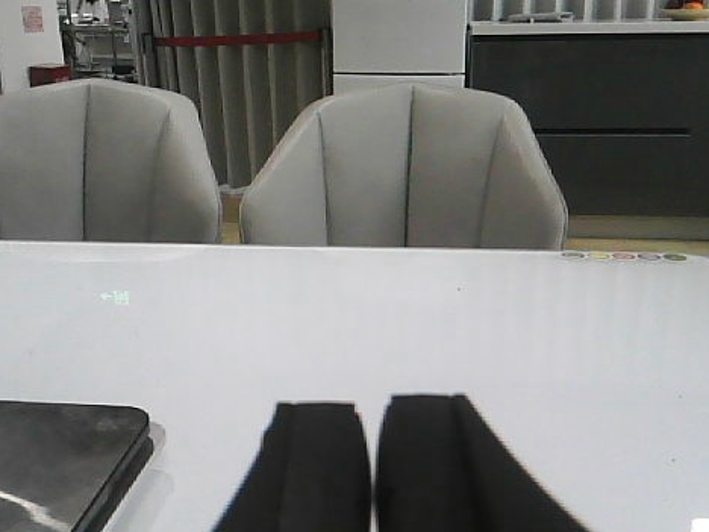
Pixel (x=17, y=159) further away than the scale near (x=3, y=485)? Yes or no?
Yes
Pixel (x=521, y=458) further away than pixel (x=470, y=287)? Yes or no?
No
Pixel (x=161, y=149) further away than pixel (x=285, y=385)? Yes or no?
Yes
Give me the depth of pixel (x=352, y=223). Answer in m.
1.182 m
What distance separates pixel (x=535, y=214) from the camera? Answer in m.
1.040 m
